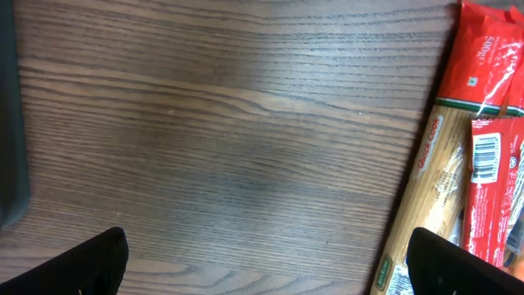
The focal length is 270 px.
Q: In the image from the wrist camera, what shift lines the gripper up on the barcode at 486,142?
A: 14 cm to the right; 0 cm up
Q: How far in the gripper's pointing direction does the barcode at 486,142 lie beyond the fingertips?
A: About 8 cm
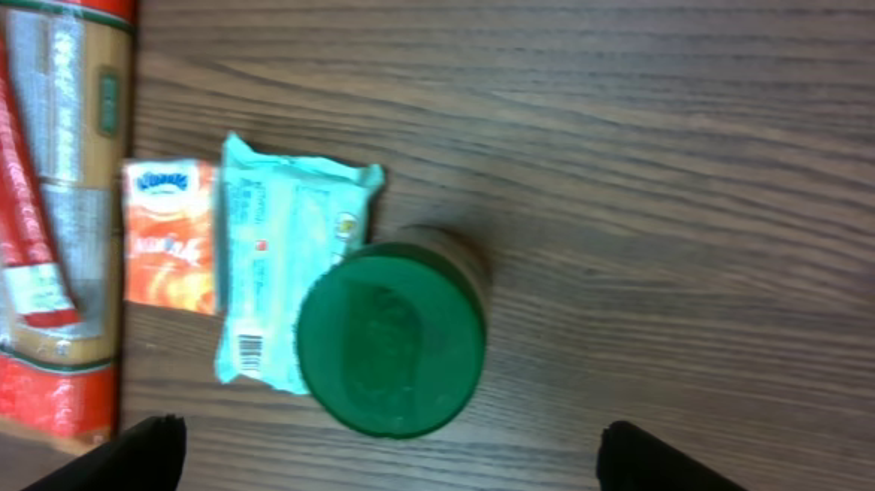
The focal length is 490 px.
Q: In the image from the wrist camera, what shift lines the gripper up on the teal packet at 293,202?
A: 5 cm to the left; 1 cm up
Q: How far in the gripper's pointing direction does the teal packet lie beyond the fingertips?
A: About 14 cm
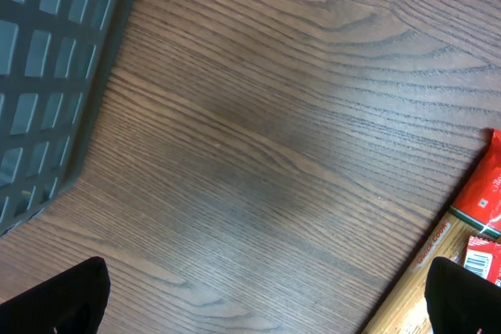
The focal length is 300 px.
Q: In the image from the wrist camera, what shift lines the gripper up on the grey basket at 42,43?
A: 12 cm to the left; 6 cm up
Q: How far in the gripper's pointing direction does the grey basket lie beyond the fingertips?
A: About 11 cm
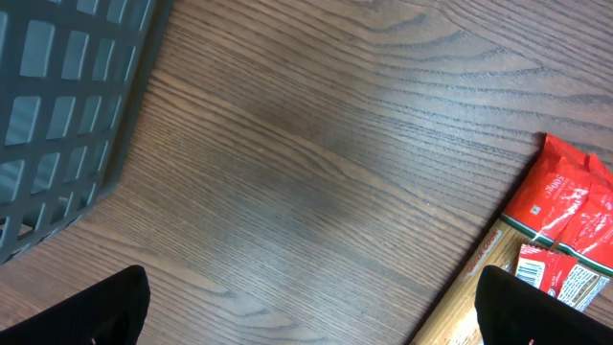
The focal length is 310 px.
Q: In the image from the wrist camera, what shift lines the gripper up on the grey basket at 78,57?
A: 13 cm to the left; 5 cm up
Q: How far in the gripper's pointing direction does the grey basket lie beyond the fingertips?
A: About 11 cm
